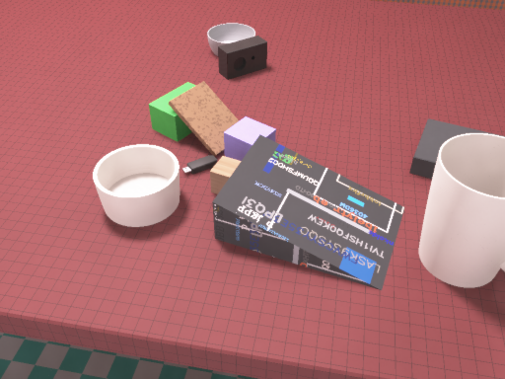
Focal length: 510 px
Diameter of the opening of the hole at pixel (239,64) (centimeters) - 1.9 centimetres
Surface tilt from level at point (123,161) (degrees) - 87°
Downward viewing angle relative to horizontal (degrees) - 41°
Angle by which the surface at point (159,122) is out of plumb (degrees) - 0°
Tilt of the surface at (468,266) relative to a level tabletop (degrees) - 85°
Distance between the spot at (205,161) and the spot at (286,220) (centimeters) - 13.4 centimetres
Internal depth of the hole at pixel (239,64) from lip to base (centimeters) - 0.7 centimetres
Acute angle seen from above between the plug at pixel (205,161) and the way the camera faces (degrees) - 58°
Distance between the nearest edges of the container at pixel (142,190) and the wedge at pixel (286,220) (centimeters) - 4.9 centimetres
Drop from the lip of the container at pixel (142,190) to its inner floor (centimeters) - 3.1 centimetres
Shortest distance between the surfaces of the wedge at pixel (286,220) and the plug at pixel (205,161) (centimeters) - 4.3 centimetres
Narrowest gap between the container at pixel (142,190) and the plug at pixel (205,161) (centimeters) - 1.7 centimetres
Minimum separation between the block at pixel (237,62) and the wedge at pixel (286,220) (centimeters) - 19.3 centimetres
